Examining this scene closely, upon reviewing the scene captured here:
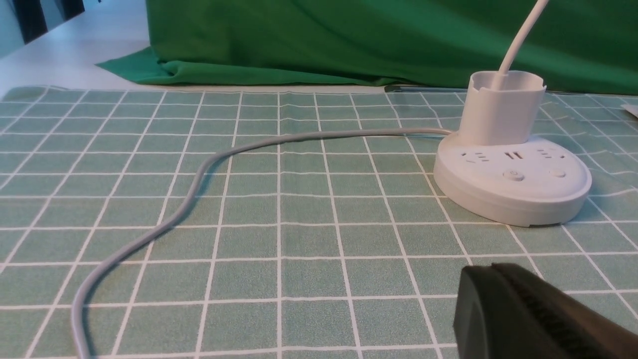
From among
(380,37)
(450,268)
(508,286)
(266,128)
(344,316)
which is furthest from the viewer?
(380,37)

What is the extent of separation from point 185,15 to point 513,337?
619 millimetres

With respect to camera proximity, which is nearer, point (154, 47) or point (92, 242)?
point (92, 242)

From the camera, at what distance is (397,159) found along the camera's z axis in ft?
1.53

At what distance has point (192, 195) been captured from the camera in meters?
0.40

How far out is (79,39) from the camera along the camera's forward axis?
77.0cm

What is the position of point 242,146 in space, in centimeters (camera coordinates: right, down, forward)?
(-8.2, -4.1, 47.4)

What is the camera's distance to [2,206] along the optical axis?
0.38m

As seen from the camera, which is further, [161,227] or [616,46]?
[616,46]

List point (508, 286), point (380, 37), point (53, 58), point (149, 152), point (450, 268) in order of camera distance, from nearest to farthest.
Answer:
point (508, 286) → point (450, 268) → point (149, 152) → point (380, 37) → point (53, 58)

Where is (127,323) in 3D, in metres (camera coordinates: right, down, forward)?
(-0.123, 0.088, 0.286)

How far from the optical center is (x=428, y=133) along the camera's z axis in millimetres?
517

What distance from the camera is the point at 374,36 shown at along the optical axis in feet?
2.00

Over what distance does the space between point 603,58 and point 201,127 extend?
0.55 metres

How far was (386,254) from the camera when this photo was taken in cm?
34.6

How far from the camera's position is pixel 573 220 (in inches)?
15.31

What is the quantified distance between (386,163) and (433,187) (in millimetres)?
59

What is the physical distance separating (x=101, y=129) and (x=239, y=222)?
9.31 inches

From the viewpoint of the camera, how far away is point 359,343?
0.28 metres

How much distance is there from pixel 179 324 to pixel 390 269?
0.15 meters

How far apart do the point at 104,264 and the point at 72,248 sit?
37 mm

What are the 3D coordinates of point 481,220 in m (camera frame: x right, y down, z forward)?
(0.136, 0.030, 0.384)

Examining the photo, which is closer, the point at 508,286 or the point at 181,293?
the point at 508,286
